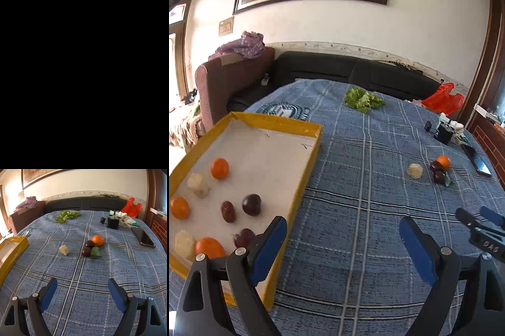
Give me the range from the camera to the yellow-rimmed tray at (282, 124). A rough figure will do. about 0.31 metres
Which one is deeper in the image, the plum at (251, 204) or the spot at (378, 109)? the spot at (378, 109)
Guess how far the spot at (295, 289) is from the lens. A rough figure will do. about 0.13 metres
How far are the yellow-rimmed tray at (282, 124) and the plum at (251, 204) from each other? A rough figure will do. about 0.19 metres
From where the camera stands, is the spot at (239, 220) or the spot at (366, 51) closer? the spot at (239, 220)
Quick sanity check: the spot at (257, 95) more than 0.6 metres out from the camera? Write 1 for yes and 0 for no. 1
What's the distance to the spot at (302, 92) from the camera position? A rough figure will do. about 0.53 metres
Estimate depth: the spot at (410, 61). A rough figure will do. about 1.26 metres
